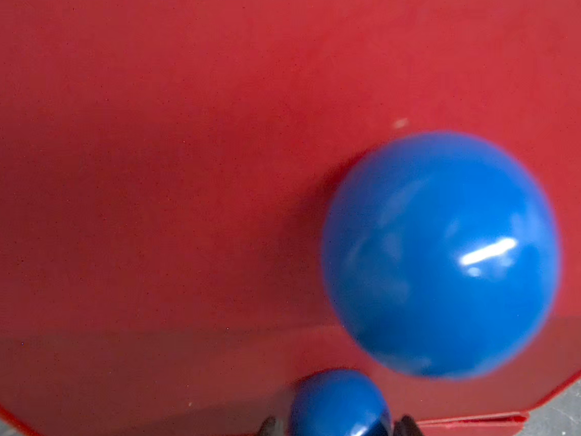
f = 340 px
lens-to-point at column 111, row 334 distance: 7.9 centimetres
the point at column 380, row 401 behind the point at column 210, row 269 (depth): 2.8 centimetres
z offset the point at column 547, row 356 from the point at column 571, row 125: 5.3 centimetres
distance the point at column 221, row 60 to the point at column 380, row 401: 8.9 centimetres
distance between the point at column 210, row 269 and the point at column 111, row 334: 3.2 centimetres
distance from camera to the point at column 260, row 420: 12.0 centimetres
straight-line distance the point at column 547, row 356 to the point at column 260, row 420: 9.9 centimetres
